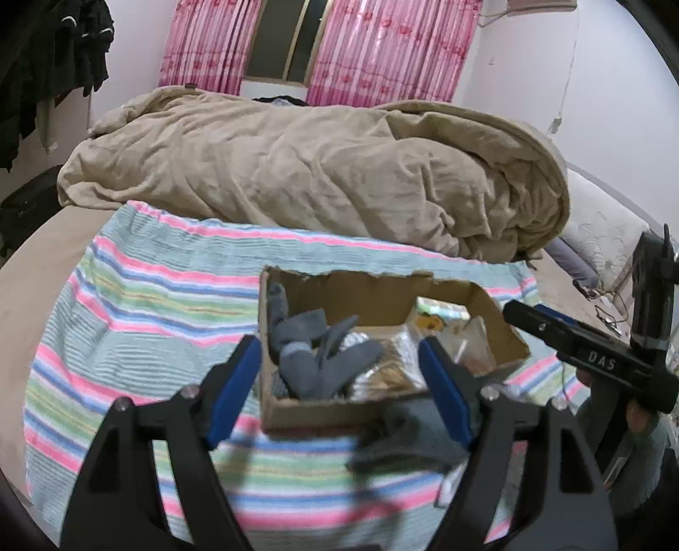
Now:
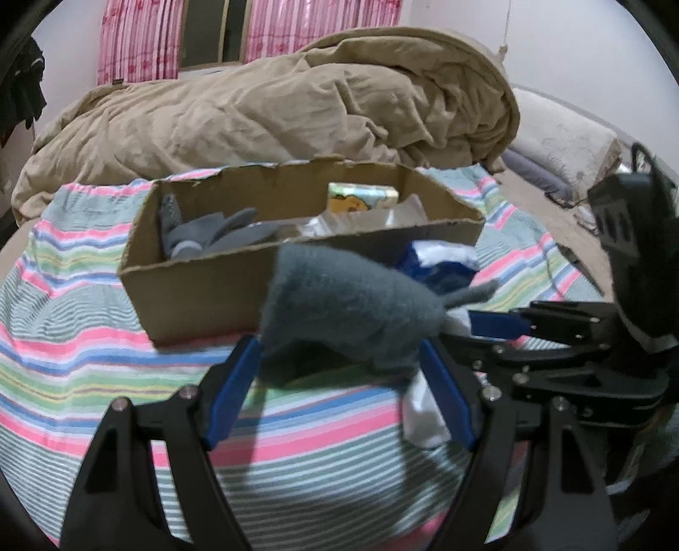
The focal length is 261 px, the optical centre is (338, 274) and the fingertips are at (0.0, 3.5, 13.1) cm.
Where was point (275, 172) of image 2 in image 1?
[377, 281]
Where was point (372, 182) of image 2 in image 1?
[450, 300]
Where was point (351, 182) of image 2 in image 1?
[434, 299]
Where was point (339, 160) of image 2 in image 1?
[430, 275]
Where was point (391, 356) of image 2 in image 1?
[452, 458]
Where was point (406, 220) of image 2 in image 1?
[475, 352]
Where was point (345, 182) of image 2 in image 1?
[429, 297]
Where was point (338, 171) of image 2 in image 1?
[425, 285]
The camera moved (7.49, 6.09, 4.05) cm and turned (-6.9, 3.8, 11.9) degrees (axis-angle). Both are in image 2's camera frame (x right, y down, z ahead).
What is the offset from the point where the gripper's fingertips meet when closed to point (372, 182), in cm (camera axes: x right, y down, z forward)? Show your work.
Same point in image 1: (450, 300)
Lens distortion: small
Corrected for the turn = (450, 300) rotated by (6.9, -3.8, -11.9) degrees = (430, 247)
Shift in y = 247 - 182 = 65 px
Pixels from centre = 247 - 274 = -27 px
Depth = (focal length * move down - pixels from centre * move ahead) / shift = (261 * 6.09 - (-27) * 4.05) / 65 = (1589.49 - (-109.35)) / 65 = 1698.84 / 65 = 26.1 cm
Right of the camera ~ 3.7 cm
Down from the camera ~ -9.7 cm
From the fingertips = (right, down, depth) - fingertips = (3.7, -9.7, 26.1) - (0.0, 3.5, 13.1) = (3.7, -13.2, 13.0) cm
Would the fingertips close on that exact spot? no
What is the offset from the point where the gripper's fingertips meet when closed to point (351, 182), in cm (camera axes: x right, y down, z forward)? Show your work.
Same point in image 1: (434, 299)
Lens distortion: small
Corrected for the turn = (434, 299) rotated by (6.9, -3.8, -11.9) degrees = (415, 249)
Shift in y = 249 - 182 = 67 px
Pixels from centre = 249 - 274 = -25 px
Depth = (focal length * move down - pixels from centre * move ahead) / shift = (261 * 6.09 - (-25) * 4.05) / 67 = (1589.49 - (-101.25)) / 67 = 1690.74 / 67 = 25.2 cm
Right of the camera ~ 1.3 cm
Down from the camera ~ -9.3 cm
From the fingertips = (right, down, depth) - fingertips = (1.3, -9.3, 25.2) - (0.0, 3.5, 13.1) = (1.3, -12.8, 12.1) cm
Would the fingertips close on that exact spot? no
